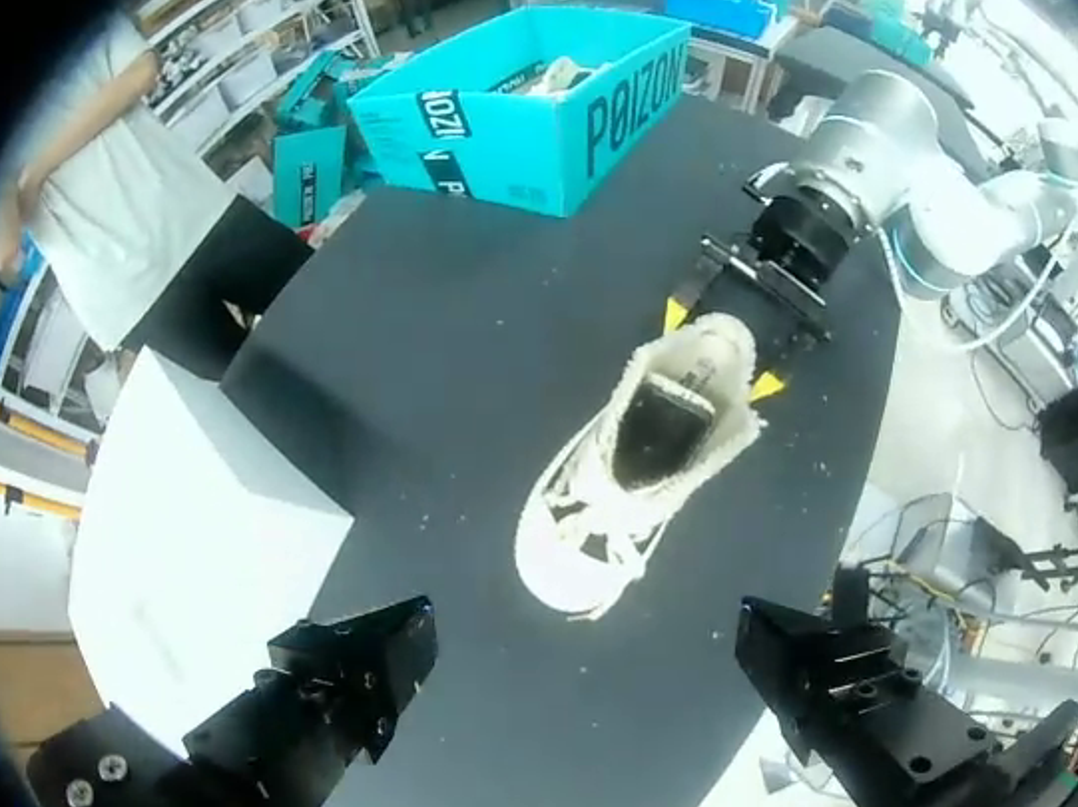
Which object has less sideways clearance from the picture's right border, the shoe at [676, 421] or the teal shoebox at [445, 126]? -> the shoe
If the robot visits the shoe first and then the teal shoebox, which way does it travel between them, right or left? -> left
